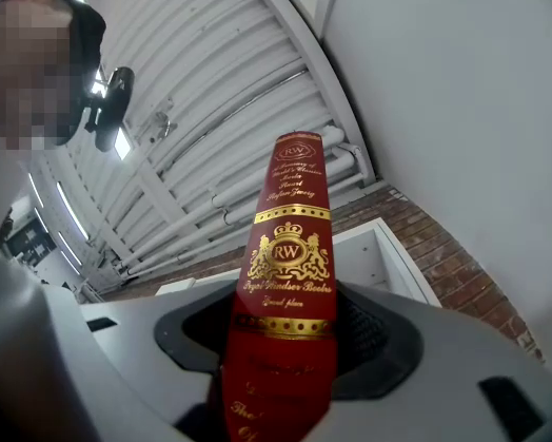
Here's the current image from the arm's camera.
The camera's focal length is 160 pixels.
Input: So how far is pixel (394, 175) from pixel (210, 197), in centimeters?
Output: 165.4 centimeters
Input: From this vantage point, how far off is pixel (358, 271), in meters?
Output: 0.426 meters
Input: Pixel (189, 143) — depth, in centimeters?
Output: 135.3 centimeters
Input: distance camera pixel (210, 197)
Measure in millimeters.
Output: 1630 millimeters
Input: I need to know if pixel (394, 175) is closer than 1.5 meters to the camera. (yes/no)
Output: yes
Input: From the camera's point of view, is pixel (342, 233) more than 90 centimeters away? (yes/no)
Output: no
